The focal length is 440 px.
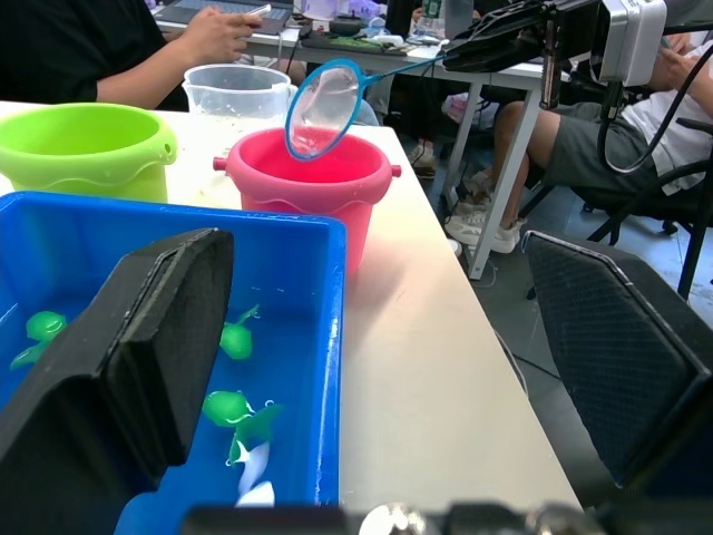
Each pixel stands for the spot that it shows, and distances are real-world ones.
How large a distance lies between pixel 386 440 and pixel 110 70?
912 millimetres

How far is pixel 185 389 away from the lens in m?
0.069

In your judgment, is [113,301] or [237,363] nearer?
[113,301]

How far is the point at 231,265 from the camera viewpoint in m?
0.099

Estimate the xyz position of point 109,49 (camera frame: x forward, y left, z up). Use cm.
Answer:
(83.9, 47.3, 41.3)

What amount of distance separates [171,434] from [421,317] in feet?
0.880

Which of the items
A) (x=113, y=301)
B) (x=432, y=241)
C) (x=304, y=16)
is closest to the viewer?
(x=113, y=301)

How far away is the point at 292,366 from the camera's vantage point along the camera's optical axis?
247mm

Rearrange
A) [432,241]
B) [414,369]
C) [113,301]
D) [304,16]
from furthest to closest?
[304,16]
[432,241]
[414,369]
[113,301]

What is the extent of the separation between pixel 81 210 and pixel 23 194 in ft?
0.104

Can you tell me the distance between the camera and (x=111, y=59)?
2.800 feet

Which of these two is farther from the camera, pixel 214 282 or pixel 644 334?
pixel 214 282

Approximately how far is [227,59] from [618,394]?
3.176ft

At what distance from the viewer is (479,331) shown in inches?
12.47

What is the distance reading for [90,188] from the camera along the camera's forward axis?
0.269 m

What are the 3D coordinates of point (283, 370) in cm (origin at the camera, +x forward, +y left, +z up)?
(24.3, 4.0, -5.9)

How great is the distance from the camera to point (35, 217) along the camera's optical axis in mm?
247

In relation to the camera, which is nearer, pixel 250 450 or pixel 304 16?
pixel 250 450

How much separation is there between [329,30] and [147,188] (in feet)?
3.394

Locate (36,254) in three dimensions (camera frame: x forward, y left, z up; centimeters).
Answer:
(25.4, 18.6, 0.5)

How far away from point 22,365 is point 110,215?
0.091 meters

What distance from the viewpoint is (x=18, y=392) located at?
52 mm

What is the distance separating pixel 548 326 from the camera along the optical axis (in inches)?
3.54
